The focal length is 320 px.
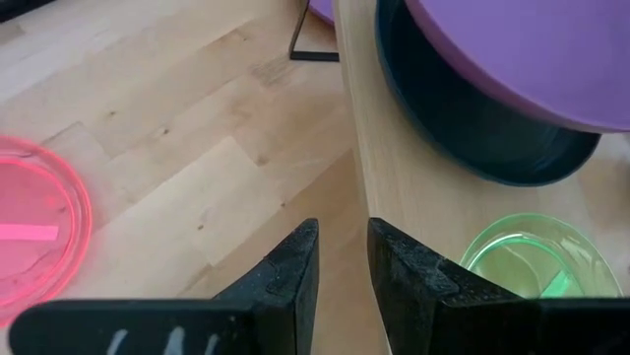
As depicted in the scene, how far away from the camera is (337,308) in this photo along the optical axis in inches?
13.18

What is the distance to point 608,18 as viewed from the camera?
0.21 meters

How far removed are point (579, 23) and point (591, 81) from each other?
0.152 feet

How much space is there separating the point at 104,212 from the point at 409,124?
27.8 cm

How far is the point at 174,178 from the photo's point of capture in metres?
0.31

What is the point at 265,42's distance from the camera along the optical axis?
0.37 m

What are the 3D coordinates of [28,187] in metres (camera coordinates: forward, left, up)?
(0.279, 0.256, -0.007)

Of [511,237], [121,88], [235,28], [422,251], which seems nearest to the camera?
[422,251]

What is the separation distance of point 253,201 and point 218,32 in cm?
19.5

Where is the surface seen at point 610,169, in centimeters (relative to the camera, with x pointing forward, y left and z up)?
(49.8, -46.3, 1.8)

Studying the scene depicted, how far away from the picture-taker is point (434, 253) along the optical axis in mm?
78

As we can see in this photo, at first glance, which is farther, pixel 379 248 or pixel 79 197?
pixel 79 197

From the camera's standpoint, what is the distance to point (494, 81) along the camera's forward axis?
15.4cm

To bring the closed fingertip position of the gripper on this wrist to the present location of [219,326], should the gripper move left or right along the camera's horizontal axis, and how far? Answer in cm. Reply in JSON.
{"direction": "left", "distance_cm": 2.1}

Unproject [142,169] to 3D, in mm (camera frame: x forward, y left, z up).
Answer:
(307, 170, 11)

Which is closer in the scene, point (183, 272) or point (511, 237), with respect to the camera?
point (511, 237)

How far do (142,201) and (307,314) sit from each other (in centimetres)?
28.0

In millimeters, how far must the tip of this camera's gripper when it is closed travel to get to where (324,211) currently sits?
241

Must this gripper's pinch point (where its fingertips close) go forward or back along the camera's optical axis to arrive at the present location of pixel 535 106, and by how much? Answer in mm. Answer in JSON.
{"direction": "forward", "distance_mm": 49}

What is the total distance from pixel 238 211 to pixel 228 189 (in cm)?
2.4

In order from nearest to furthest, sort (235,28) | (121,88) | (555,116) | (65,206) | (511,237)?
(555,116) → (511,237) → (65,206) → (121,88) → (235,28)

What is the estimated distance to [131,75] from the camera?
321 millimetres

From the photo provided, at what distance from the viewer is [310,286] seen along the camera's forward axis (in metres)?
0.08

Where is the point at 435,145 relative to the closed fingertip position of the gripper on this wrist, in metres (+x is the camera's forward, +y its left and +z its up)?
(0.087, -0.063, 0.041)

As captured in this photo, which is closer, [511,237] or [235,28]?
[511,237]

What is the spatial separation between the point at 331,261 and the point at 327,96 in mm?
191

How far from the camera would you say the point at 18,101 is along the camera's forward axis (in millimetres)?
289
